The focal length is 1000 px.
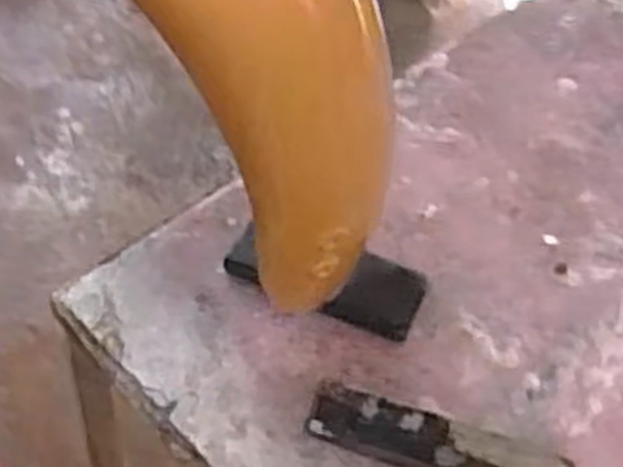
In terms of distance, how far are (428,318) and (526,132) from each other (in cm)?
20.6

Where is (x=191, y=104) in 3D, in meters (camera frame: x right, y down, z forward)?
(-0.221, -0.238, 1.833)

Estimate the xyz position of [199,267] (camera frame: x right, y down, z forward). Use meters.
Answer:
(-0.081, 0.024, 0.721)

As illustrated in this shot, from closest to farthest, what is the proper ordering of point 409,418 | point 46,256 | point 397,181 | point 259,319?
1. point 409,418
2. point 259,319
3. point 397,181
4. point 46,256

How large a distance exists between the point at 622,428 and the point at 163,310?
310 mm

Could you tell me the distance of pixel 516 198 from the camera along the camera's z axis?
785mm

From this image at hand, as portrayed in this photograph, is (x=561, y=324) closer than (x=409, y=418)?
No

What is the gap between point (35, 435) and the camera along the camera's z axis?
140.0 centimetres

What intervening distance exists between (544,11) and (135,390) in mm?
541

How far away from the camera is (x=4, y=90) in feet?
5.97

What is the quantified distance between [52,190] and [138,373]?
1.09 meters

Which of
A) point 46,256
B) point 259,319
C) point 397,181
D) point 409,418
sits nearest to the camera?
point 409,418

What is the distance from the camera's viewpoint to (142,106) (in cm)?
181.6

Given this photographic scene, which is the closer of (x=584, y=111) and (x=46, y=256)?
(x=584, y=111)

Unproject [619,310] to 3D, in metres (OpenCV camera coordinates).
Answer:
(0.212, 0.052, 0.721)

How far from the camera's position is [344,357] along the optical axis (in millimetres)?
686

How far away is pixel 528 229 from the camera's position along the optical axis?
766 millimetres

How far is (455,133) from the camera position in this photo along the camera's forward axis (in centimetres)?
82.1

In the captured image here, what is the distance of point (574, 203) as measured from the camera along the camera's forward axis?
2.574 feet

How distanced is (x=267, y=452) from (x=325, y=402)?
48mm

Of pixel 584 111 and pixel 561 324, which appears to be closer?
pixel 561 324

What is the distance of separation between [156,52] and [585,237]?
4.184 ft

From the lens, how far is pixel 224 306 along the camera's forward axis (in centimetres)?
70.9
